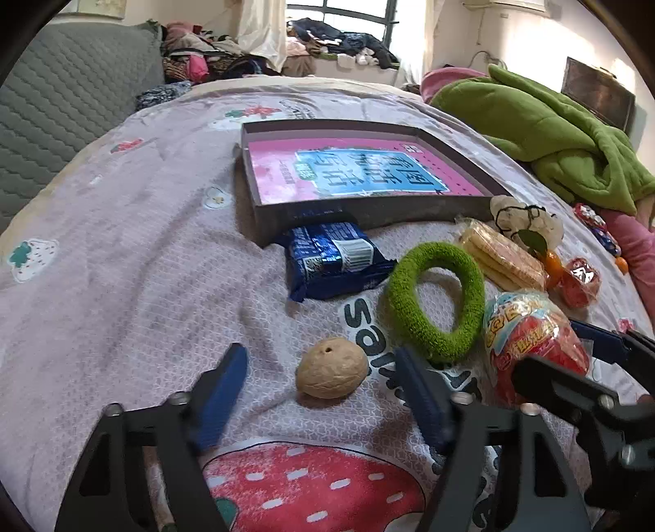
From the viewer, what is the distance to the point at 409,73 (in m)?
1.981

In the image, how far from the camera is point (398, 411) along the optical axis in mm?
106

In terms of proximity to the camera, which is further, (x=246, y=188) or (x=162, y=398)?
(x=246, y=188)

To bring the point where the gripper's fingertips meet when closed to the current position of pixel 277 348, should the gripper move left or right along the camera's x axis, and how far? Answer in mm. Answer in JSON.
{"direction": "left", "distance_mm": 23}

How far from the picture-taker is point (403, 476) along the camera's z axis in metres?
0.085

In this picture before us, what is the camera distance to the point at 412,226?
207 millimetres

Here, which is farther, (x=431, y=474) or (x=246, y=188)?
(x=246, y=188)

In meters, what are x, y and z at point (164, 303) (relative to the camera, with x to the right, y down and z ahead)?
(-0.097, 0.014, 0.133)

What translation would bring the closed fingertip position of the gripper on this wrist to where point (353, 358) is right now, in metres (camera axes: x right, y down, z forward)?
(0.014, 0.000, -0.019)

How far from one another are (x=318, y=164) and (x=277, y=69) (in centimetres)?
215.5

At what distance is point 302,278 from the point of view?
14.1 cm

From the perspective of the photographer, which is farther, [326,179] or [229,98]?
[229,98]

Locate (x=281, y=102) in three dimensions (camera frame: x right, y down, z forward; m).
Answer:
(-0.100, -0.418, 0.481)

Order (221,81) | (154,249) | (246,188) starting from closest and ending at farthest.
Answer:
(154,249) → (246,188) → (221,81)

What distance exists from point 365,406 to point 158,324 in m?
0.122

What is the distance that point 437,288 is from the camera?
0.162 meters

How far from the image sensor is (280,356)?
0.122m

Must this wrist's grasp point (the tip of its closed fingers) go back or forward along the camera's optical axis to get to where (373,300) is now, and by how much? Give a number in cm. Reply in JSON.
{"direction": "forward", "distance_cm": 2.1}

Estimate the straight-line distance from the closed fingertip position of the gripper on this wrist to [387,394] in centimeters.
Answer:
4.2

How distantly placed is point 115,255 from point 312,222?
0.528 feet

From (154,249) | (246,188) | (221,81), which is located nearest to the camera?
(154,249)

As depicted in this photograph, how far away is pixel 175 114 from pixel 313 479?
2.241ft

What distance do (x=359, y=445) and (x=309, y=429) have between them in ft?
0.079

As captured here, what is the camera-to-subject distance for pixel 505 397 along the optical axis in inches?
3.71

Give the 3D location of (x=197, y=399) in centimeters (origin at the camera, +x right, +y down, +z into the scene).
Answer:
(-4.2, 4.0, 7.1)

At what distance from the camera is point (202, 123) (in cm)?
36.4

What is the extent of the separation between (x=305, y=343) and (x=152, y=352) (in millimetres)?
87
